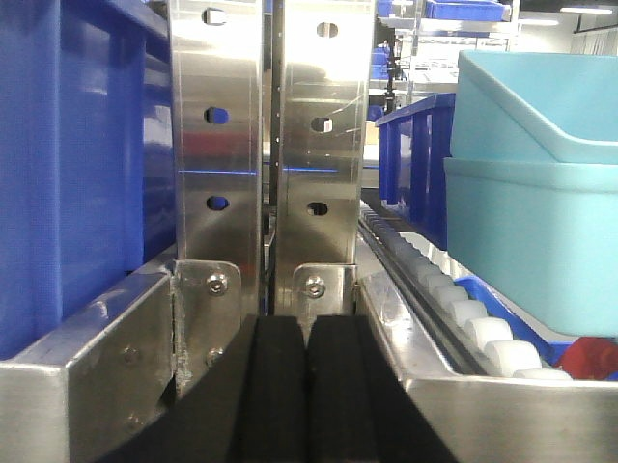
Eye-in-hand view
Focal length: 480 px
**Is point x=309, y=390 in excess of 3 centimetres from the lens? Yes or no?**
yes

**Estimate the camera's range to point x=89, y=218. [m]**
0.244

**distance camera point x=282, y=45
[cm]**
24.1

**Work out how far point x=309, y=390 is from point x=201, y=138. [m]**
0.191

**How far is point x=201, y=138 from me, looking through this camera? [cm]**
25.5

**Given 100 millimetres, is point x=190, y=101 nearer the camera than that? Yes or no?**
no

